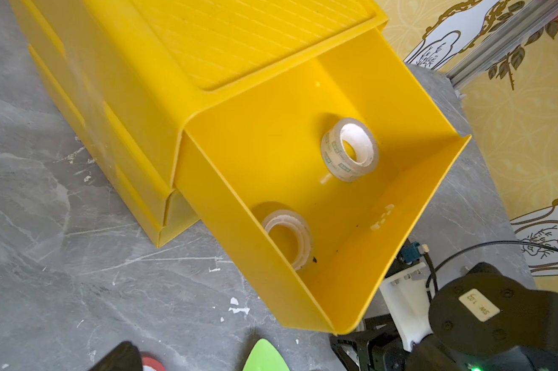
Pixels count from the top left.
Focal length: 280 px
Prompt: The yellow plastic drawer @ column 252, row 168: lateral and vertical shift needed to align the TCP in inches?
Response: left 0.5 / up 0.6

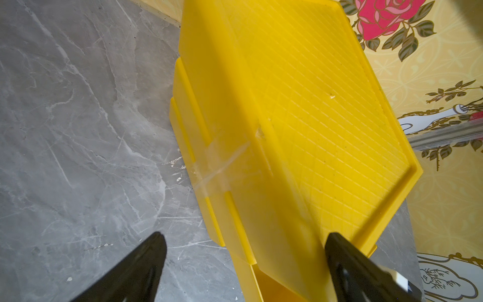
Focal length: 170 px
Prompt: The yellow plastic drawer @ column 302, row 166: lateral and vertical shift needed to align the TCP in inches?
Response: right 1.5 / up 1.1

